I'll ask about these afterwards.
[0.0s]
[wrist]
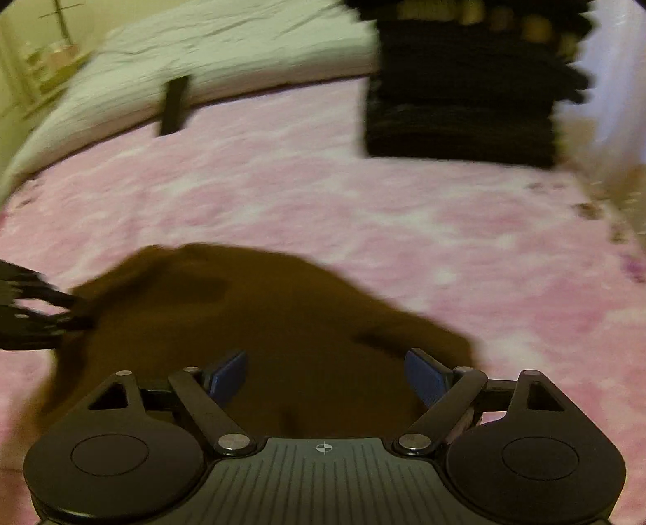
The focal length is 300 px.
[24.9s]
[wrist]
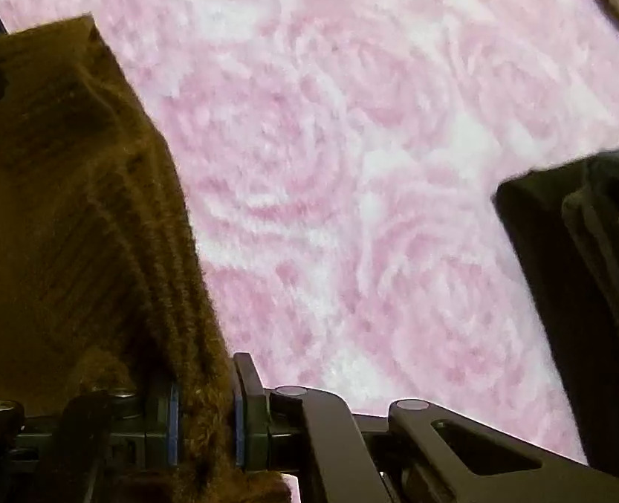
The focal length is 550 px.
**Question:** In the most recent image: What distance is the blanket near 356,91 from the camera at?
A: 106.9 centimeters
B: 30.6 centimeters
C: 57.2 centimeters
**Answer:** B: 30.6 centimeters

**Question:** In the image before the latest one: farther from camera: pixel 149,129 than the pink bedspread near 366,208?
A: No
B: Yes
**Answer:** B: Yes

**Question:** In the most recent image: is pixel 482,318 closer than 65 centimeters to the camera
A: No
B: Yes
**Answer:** B: Yes

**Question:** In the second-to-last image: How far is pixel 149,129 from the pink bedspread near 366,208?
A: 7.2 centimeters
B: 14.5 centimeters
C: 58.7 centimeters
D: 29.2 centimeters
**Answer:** C: 58.7 centimeters

